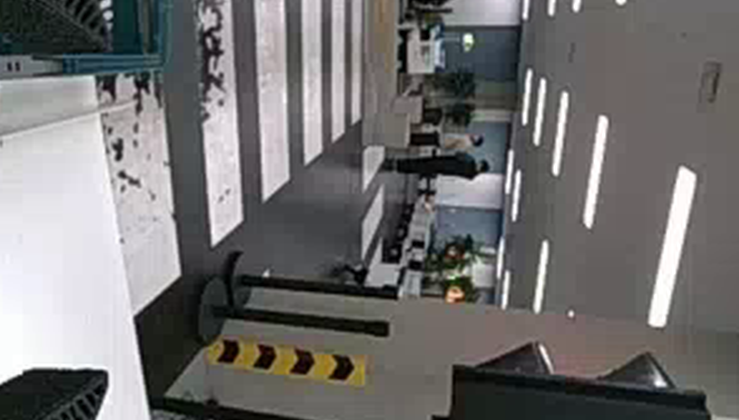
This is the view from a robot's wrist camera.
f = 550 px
the surface at (x=488, y=202) or the surface at (x=375, y=391) in front = the surface at (x=375, y=391)
3D dist the surface at (x=338, y=204) to the surface at (x=174, y=255) = 3.4 m
more remote of the surface at (x=516, y=325) and the surface at (x=174, y=255) = the surface at (x=516, y=325)
the surface at (x=549, y=152) z-depth = 9.4 m
the surface at (x=338, y=204) range from camera = 5.6 m
the surface at (x=167, y=373) z distance from camera = 2.2 m
